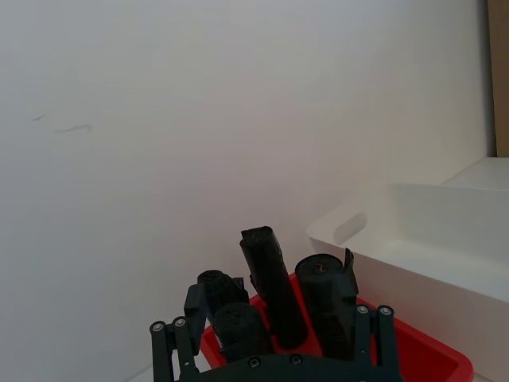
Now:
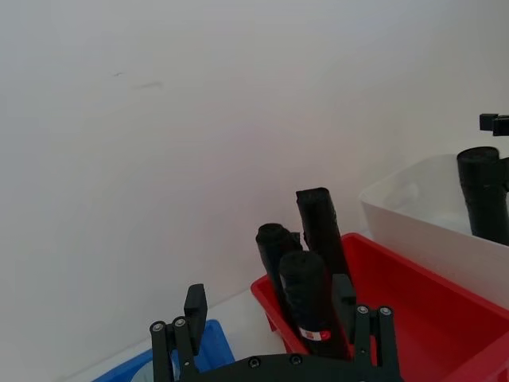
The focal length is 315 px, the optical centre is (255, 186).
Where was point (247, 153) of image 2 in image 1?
[191, 193]
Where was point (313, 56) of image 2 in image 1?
[255, 93]
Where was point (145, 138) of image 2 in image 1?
[76, 182]
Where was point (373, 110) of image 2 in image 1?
[318, 143]
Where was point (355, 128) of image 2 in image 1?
[302, 161]
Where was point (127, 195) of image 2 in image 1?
[55, 245]
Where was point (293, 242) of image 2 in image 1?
[235, 288]
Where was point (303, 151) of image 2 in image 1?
[250, 187]
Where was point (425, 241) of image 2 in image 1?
[371, 276]
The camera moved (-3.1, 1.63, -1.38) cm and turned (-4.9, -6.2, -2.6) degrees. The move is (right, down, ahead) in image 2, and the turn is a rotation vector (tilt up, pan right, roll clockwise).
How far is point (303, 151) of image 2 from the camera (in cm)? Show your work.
Match in image 1: (250, 187)
Lens distortion: small
Corrected for the turn = (250, 187) rotated by (4.9, 6.2, 2.6) degrees = (285, 160)
Shift in x = 285 − 303 = -18 px
Pixels from centre = 285 − 255 = 30 px
Depth = (focal length × move right − pixels from centre × move ahead) ÷ shift = (315 × (-3.1) − 30 × (-1.38)) ÷ (-18) = (-976.5 − (-41.4)) ÷ (-18) = -935.1 ÷ (-18) = 52.0 cm
